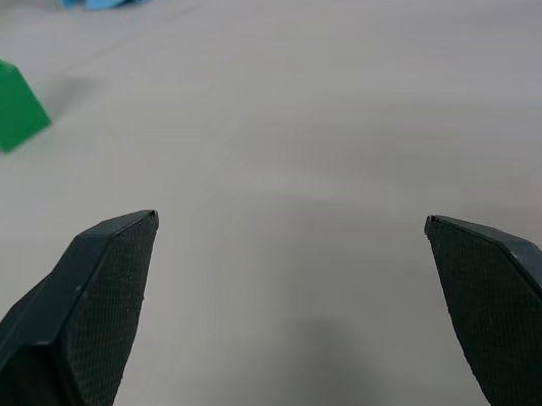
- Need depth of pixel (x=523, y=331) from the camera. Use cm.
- Pixel (x=523, y=331) sits about 6.7 centimetres away.
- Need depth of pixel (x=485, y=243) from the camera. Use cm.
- Pixel (x=485, y=243) sits about 8.0 centimetres away.
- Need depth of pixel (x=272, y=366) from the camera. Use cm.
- Pixel (x=272, y=366) sits about 10.6 centimetres away.
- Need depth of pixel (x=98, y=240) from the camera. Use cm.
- Pixel (x=98, y=240) sits about 7.3 centimetres away.
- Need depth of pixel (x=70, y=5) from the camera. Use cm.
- Pixel (x=70, y=5) sits about 41.0 centimetres away.
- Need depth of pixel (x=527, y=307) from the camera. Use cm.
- Pixel (x=527, y=307) sits about 6.6 centimetres away.
